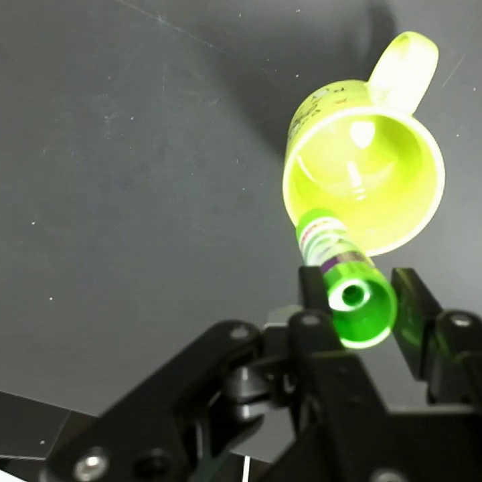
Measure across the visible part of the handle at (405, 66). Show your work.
Physical size ≈ 3.9 cm
Edges: (387, 104), (422, 35)
Size in the image = √((422 − 387)² + (104 − 35)²) = 77 px
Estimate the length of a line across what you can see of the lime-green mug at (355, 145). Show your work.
Physical size ≈ 7.7 cm
Edges: (286, 149), (435, 141)
Size in the image = √((435 − 286)² + (149 − 141)²) = 149 px
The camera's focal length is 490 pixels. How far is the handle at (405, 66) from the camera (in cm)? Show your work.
Depth = focal length × physical size / size in the image = 490 × 3.9 / 77 = 24.8 cm
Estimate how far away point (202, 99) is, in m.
0.340
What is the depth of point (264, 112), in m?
0.342
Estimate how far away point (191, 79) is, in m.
0.334
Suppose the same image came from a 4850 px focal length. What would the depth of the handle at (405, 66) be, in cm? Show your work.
Depth = focal length × physical size / size in the image = 4850 × 3.9 / 77 = 245.6 cm
